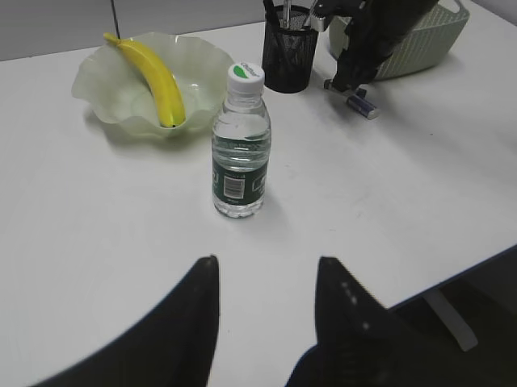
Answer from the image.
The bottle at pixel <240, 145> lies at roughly 36 centimetres from the camera.
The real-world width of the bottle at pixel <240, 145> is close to 5 centimetres.
